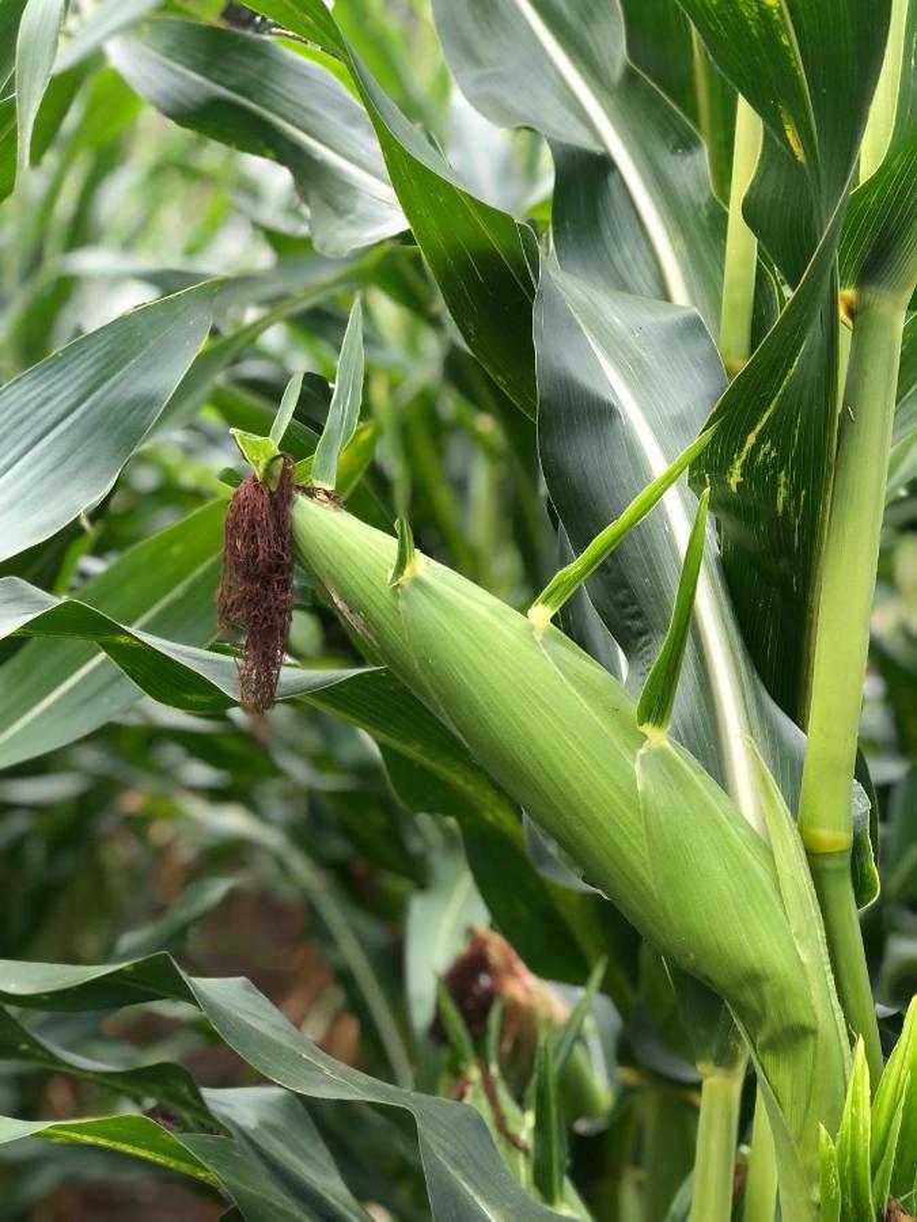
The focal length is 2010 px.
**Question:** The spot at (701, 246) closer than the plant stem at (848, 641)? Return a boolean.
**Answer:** false

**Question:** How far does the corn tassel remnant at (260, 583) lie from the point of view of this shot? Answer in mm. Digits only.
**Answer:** 695

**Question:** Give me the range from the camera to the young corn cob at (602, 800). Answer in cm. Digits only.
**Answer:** 65.0

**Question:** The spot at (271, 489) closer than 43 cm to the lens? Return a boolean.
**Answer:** false

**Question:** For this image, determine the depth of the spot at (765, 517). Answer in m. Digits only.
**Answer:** 0.720

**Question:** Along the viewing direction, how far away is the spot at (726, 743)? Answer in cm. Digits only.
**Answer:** 72.8

